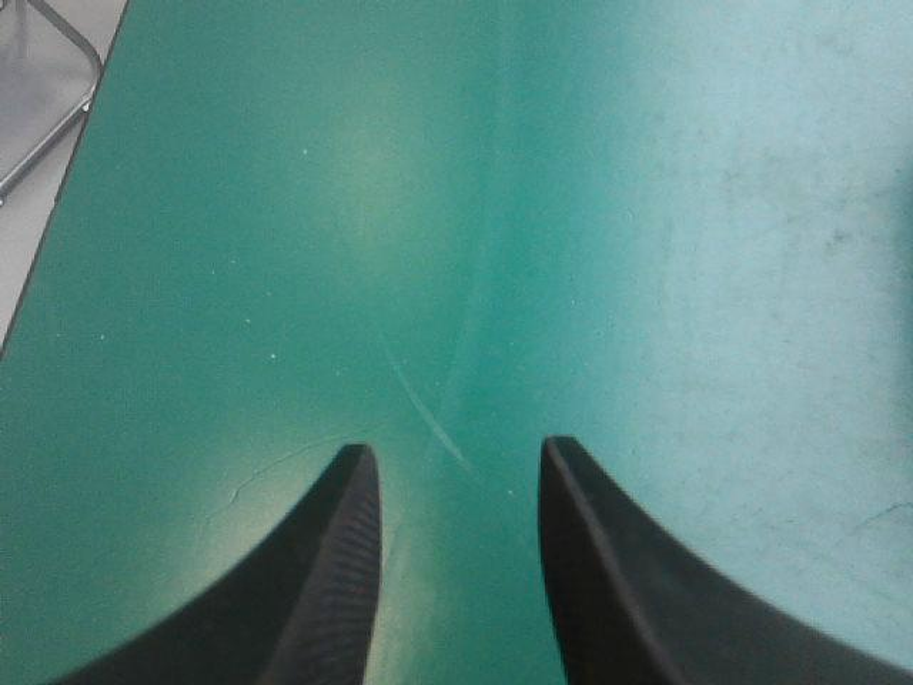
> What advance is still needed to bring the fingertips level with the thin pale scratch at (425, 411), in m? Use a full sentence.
The remaining forward travel before the fingers are even with the thin pale scratch at (425, 411) is 0.127 meters.
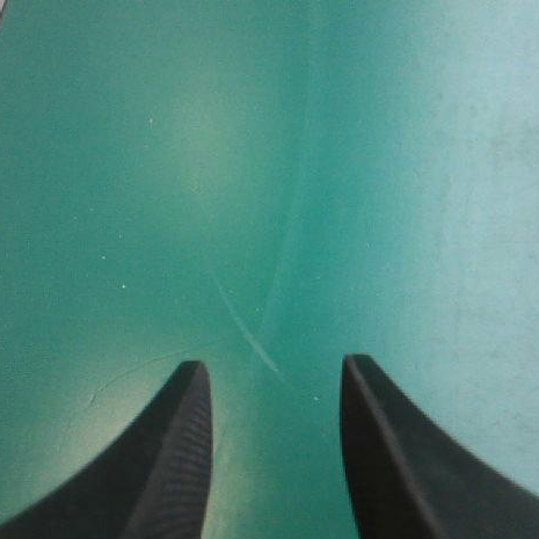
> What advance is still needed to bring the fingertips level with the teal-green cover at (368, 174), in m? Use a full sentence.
The remaining forward travel before the fingers are even with the teal-green cover at (368, 174) is 0.168 meters.
